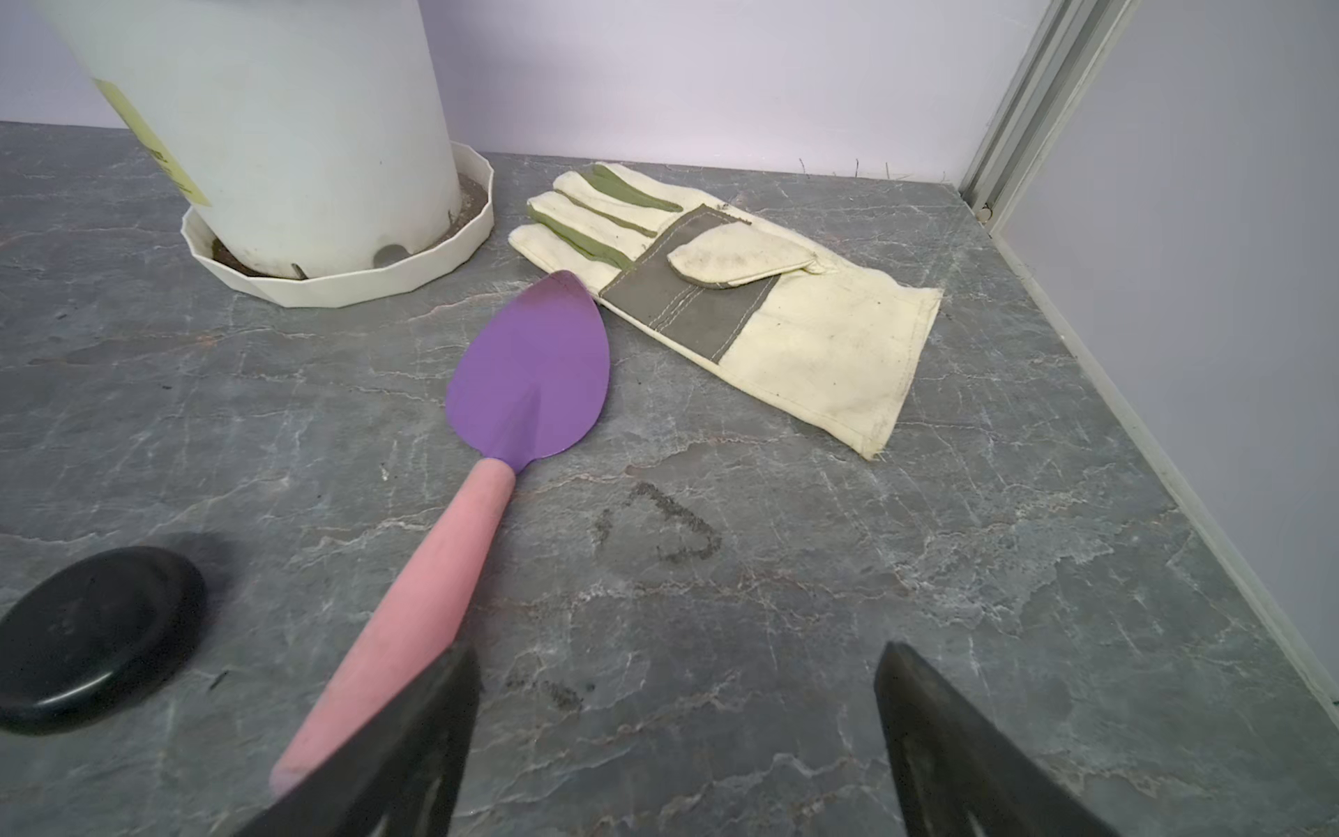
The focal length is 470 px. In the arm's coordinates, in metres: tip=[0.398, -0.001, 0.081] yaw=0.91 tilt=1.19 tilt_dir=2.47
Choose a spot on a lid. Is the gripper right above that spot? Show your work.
Lid: pixel (132, 637)
Spot straight below the gripper: (664, 733)
Offset right in the image: about -0.156 m
Offset up in the image: about 0.020 m
Image right, in the arm's axes = (cos(yaw), sin(yaw)) = (cos(0.91), sin(0.91)) = (0.614, 0.790)
Image up, in the arm's axes = (-sin(yaw), cos(yaw)) = (-0.790, 0.614)
Move = offset right * image right + offset up * image up = -0.156 * (0.614, 0.790) + 0.020 * (-0.790, 0.614) = (-0.112, -0.111) m
New position = tip + move = (0.398, -0.001) + (-0.112, -0.111) = (0.286, -0.112) m
Distance to move = sqrt((-0.112)^2 + (-0.111)^2) = 0.158 m
Lined up (within 0.02 m)? 0.158 >= 0.02, so no
